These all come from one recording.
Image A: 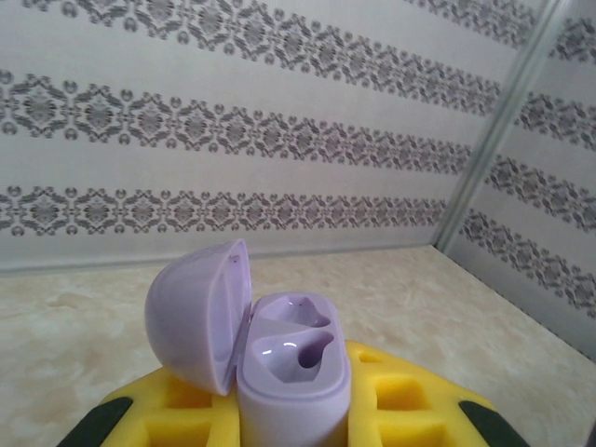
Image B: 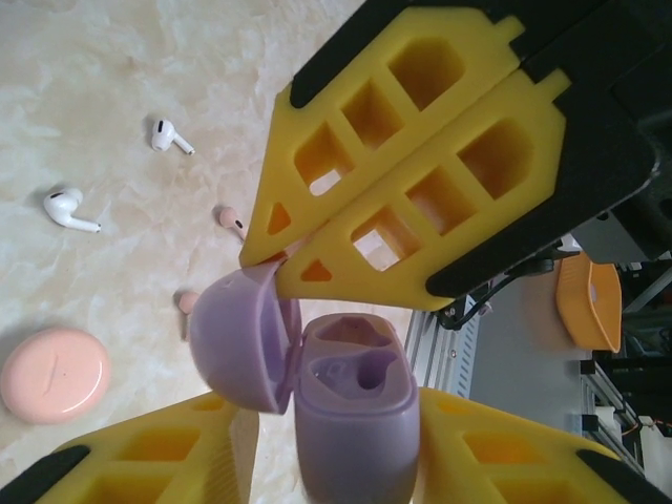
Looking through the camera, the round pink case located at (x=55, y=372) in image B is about 0.210 meters away.
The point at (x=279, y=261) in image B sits 0.084 meters from the camera.
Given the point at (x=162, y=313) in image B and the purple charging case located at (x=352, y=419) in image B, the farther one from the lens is the point at (x=162, y=313) in image B.
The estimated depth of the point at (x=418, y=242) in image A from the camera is 0.895 meters.
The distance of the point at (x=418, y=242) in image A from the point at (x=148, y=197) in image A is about 0.640 meters.
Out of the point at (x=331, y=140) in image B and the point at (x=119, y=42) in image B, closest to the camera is the point at (x=331, y=140) in image B.
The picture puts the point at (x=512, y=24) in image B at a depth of 0.064 meters.
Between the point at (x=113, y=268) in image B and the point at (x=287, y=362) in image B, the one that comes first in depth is the point at (x=287, y=362) in image B.
